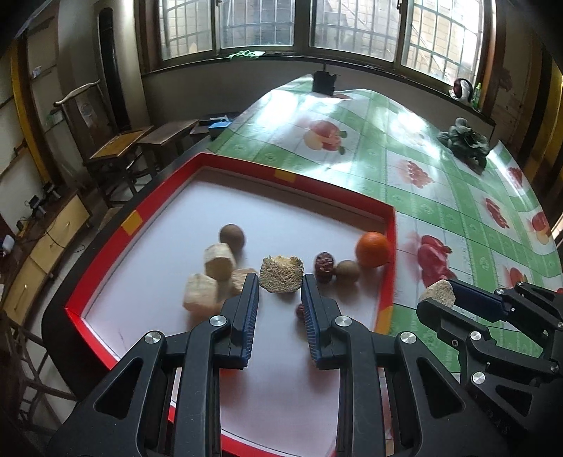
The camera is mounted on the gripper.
How far apart are the point at (324, 83) and the green fruit-print cloth at (405, 169) in real space, point to point in inches? Roughly is fine. 12 in
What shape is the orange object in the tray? It is roundish, like a ball.
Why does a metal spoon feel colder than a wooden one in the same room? Metal conducts heat away from your hand faster than wood does.
Camera distance of the green fruit-print cloth at (405, 169) in inches? Roughly is fine. 13 in
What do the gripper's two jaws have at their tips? A grainy tan chunk
Which one's nearer, the point at (324, 83) or the grainy tan chunk at (282, 274)? The grainy tan chunk
Tell me how far into the scene the red-rimmed white tray at (296, 178) sits, measured from the camera. I need it in inches. Roughly is fine. 10 in
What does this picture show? Black gripper jaws are over a red-rimmed white tray of small lumpy objects, on a table with a green and white fruit-print cloth.
